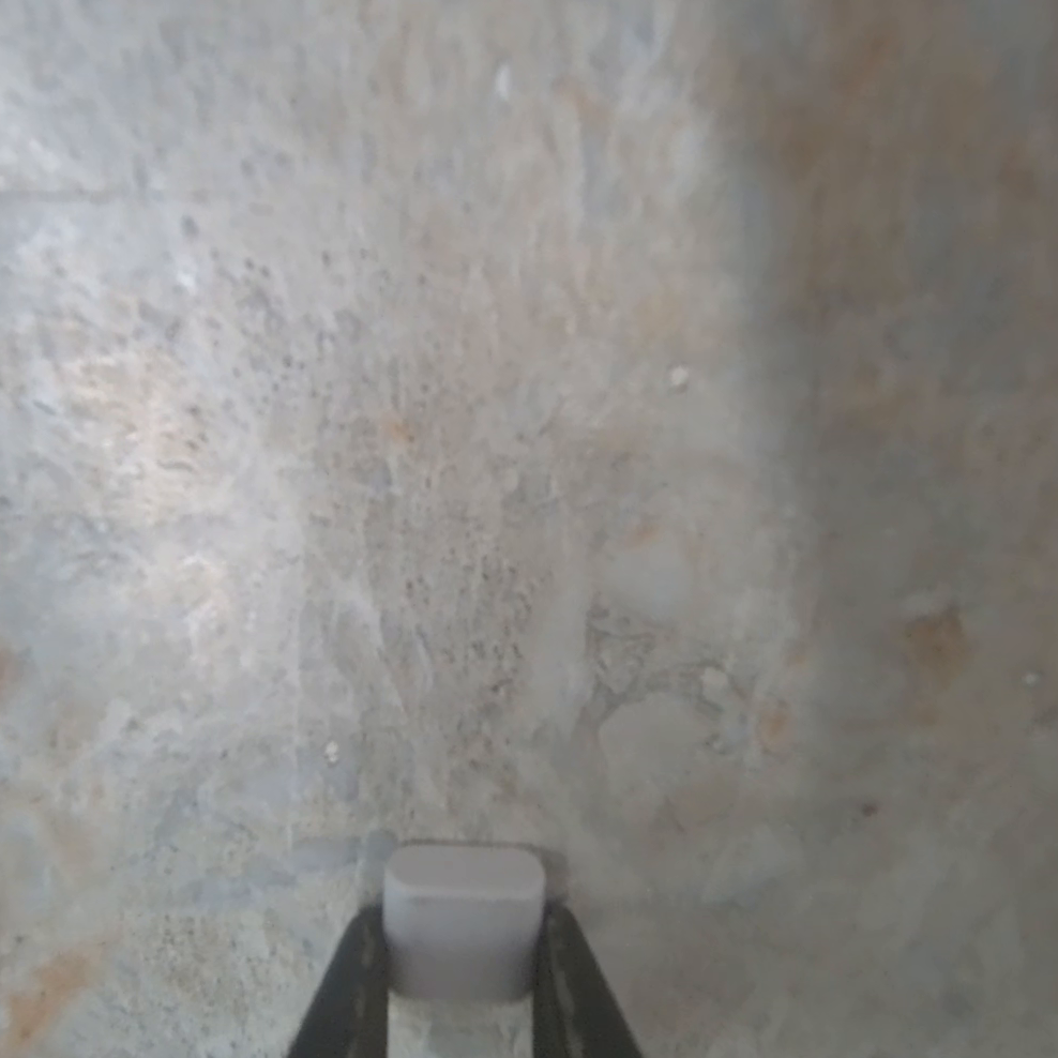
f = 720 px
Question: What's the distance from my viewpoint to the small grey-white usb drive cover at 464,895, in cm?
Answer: The small grey-white usb drive cover at 464,895 sits about 8.7 centimetres away.

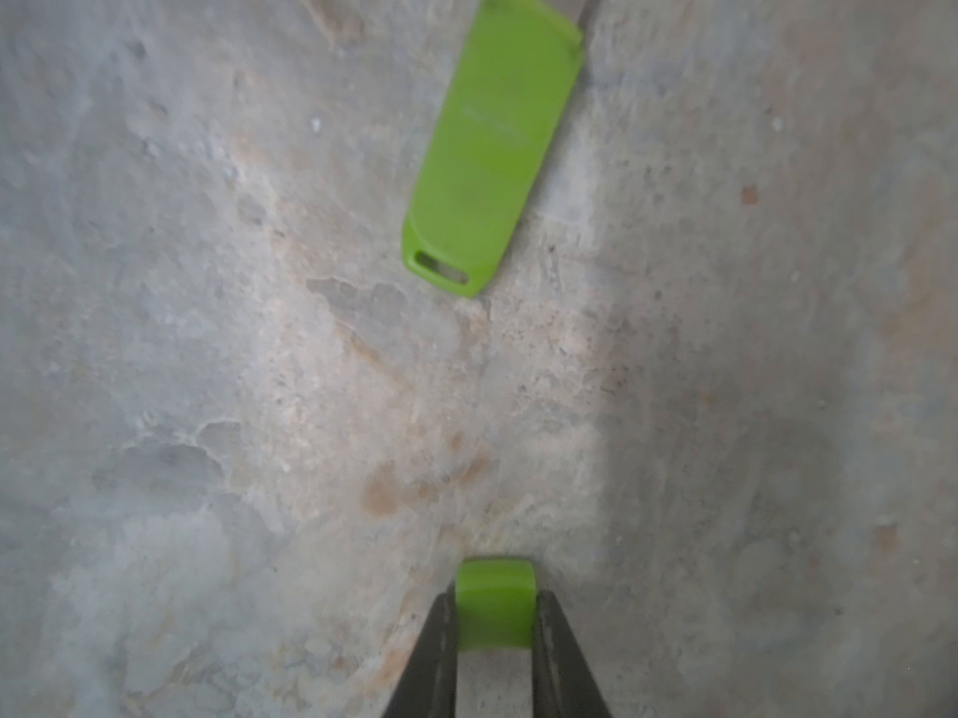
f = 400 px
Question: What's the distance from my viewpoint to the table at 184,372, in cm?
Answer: The table at 184,372 sits about 8.3 centimetres away.

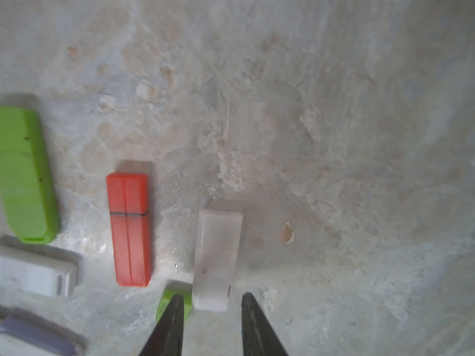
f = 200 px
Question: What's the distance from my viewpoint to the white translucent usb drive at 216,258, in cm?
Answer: The white translucent usb drive at 216,258 sits about 10.2 centimetres away.

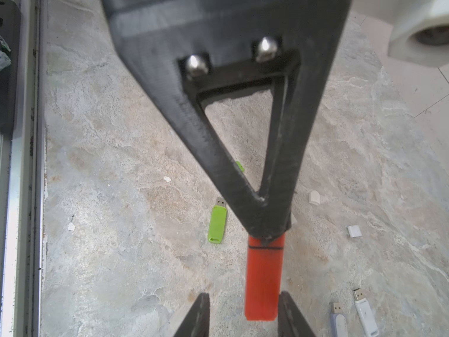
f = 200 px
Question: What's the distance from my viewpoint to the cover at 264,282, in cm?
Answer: The cover at 264,282 sits about 9.6 centimetres away.

